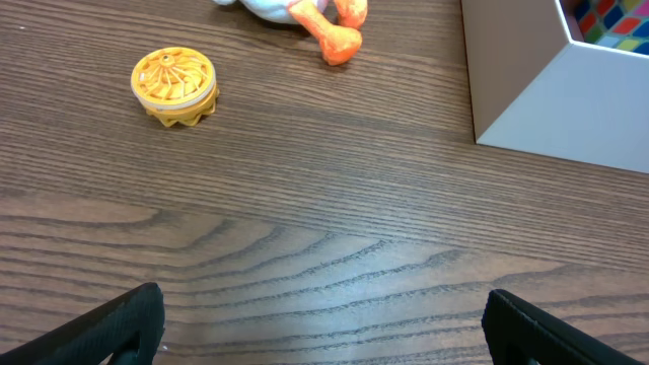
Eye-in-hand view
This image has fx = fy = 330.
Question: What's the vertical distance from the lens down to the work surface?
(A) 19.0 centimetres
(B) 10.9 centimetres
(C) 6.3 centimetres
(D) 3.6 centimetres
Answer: A

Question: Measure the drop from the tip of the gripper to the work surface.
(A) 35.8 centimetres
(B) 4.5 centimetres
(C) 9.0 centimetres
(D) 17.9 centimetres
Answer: C

